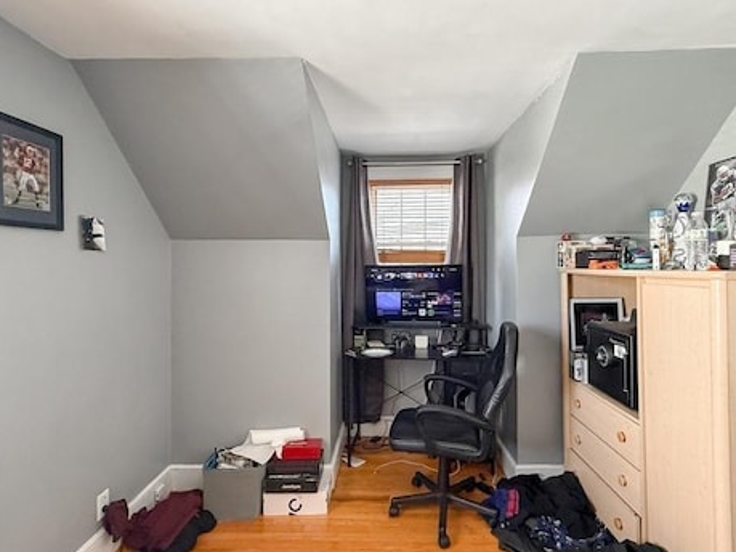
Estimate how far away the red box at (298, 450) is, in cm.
258.4
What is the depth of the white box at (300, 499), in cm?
245.9
